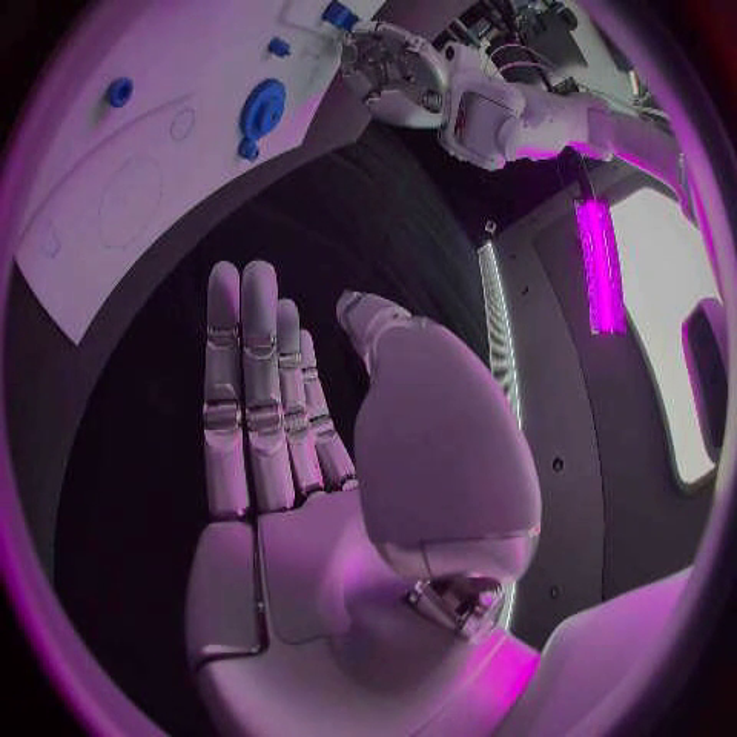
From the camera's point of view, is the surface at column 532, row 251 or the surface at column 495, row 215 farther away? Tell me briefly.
Farther: the surface at column 495, row 215
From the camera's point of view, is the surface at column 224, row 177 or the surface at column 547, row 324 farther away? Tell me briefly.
Farther: the surface at column 547, row 324
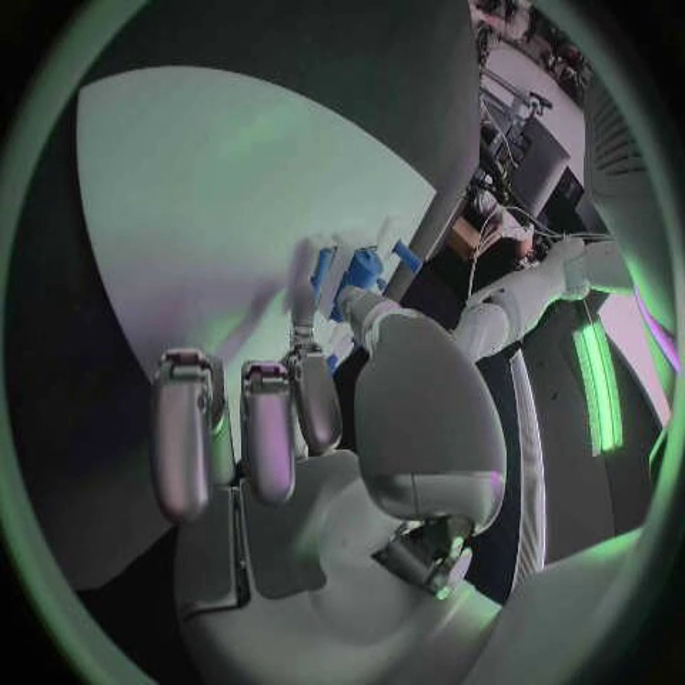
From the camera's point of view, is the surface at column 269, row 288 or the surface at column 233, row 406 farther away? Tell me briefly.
Farther: the surface at column 233, row 406
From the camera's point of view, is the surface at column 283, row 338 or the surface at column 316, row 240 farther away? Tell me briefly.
Farther: the surface at column 283, row 338
